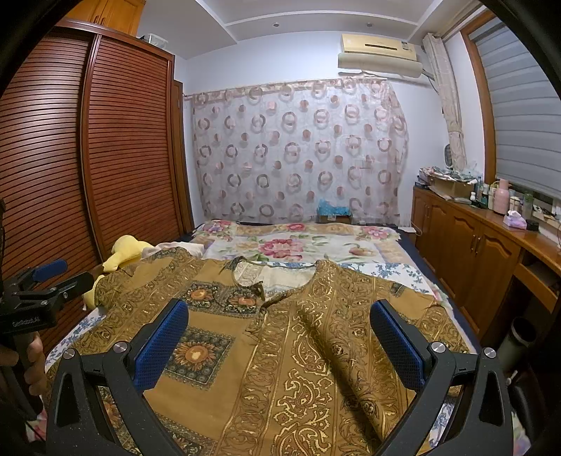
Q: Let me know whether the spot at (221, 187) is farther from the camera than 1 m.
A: yes
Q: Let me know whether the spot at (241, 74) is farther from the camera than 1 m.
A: yes
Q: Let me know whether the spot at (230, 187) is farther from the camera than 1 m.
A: yes
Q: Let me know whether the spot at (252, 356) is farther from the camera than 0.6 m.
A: no
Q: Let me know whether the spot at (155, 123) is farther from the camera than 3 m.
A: no
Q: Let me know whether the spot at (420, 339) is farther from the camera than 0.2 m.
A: no
